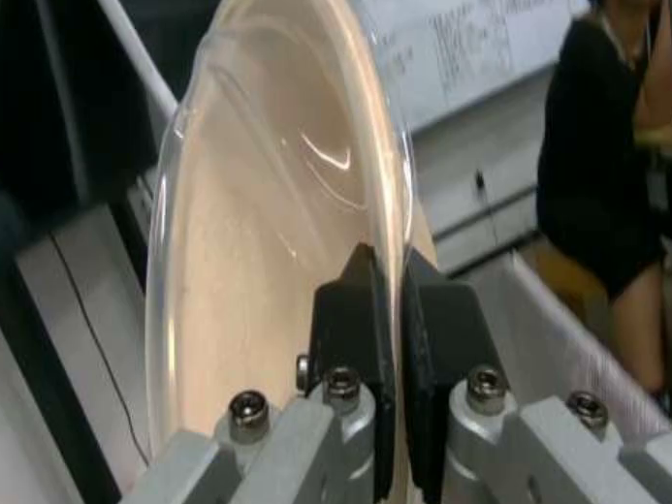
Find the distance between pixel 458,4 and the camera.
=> Looks like 2270 millimeters.
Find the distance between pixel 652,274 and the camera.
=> Looks like 1361 millimeters.
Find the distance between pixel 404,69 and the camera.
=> Looks like 2306 millimeters.
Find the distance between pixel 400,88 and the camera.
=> Looks like 2331 millimeters.
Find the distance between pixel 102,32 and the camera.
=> Looks like 976 millimeters.
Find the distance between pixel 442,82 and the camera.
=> Looks like 2331 millimeters.
